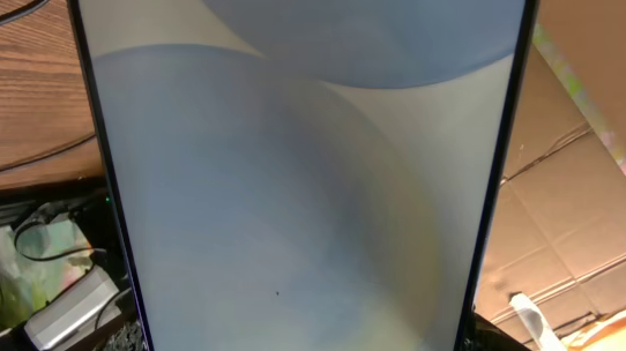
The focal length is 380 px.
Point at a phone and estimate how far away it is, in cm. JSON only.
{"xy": [304, 105], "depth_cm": 6.5}
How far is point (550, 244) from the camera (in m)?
0.89
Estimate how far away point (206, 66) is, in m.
0.06
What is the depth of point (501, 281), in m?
0.94
